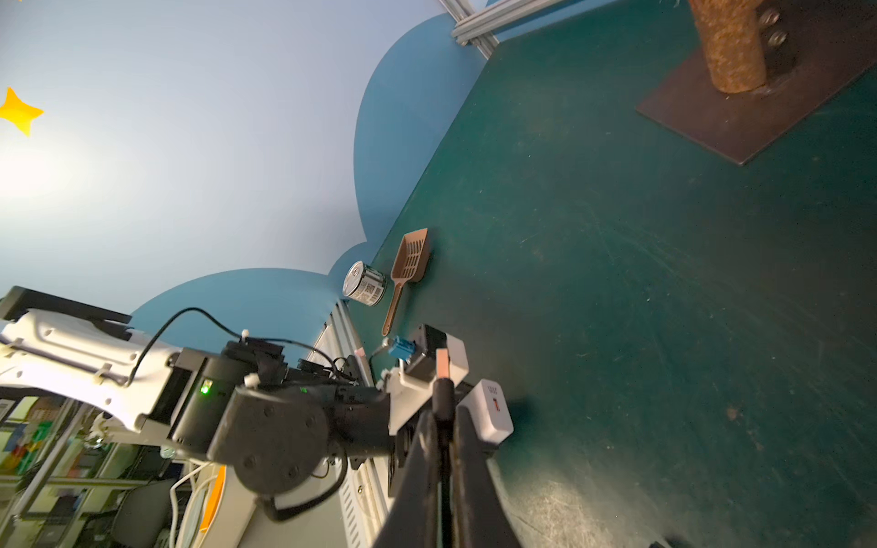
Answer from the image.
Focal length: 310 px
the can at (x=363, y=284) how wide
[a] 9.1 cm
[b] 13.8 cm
[a]
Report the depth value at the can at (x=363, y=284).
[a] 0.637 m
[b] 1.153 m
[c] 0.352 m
[a]
